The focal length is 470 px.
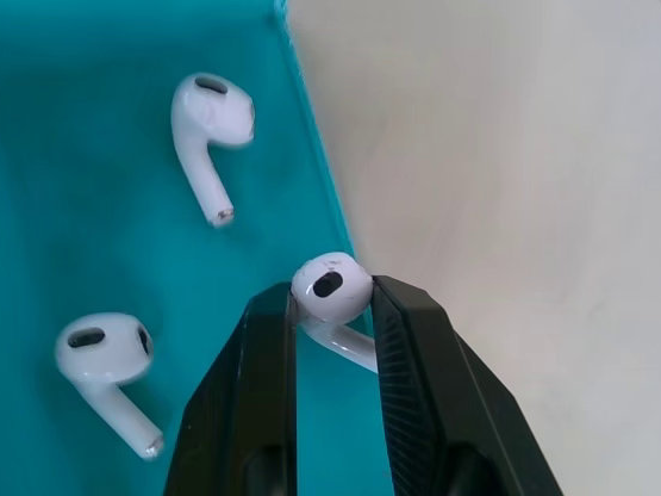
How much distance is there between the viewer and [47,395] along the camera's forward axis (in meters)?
0.128

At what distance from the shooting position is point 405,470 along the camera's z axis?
71 millimetres

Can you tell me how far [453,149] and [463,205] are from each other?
21mm

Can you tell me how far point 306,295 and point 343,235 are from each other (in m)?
0.067

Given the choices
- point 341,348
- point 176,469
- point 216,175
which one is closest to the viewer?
point 176,469

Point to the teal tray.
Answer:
[17,234]

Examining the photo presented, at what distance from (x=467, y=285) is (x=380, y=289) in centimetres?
8.7

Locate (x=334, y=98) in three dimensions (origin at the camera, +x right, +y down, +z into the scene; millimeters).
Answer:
(1, -52, 165)

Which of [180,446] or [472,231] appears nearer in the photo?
[180,446]

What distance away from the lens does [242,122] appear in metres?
0.141

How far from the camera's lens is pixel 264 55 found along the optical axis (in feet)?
0.519

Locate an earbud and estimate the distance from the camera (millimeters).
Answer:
(330, 291), 94 millimeters

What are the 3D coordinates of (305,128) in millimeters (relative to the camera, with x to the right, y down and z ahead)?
(-8, -40, 159)

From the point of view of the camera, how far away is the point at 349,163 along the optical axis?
164mm

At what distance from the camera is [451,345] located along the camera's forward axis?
0.070 metres

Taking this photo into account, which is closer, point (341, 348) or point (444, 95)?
point (341, 348)

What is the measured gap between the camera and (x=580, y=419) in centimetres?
16.6

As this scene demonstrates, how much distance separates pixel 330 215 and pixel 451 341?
0.306 ft

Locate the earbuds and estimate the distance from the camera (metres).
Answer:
[211,131], 0.141 metres

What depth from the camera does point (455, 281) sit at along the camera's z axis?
167 millimetres
